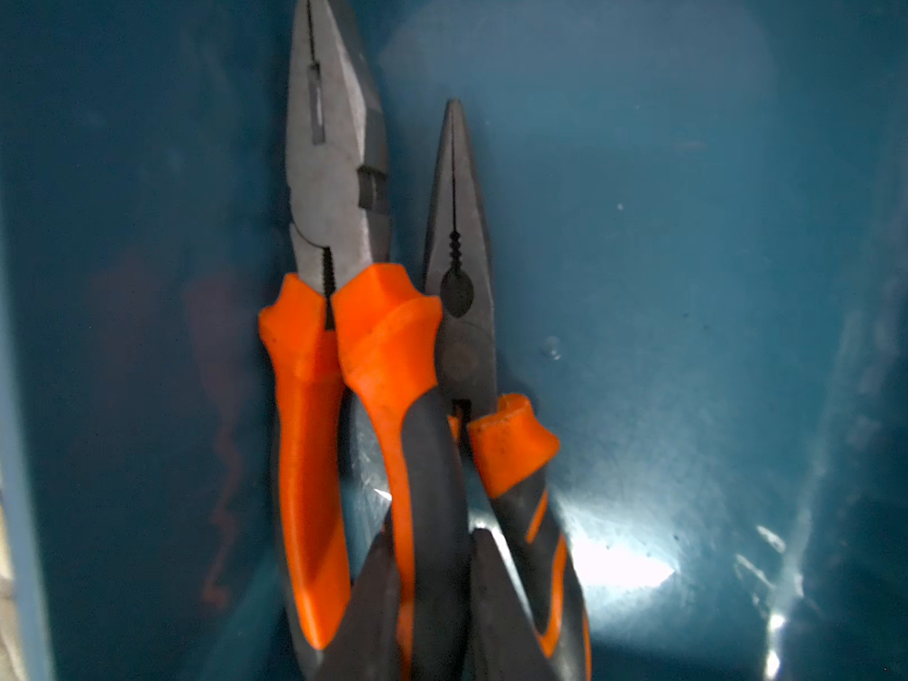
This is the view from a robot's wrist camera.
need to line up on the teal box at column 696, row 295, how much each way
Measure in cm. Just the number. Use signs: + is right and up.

(+6.7, +5.4)

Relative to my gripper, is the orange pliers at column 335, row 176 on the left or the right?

left

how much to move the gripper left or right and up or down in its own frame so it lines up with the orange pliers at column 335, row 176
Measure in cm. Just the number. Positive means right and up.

(-1.8, +8.0)

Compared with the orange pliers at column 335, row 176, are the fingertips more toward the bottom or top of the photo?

bottom

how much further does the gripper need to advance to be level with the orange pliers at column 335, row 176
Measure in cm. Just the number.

2.4

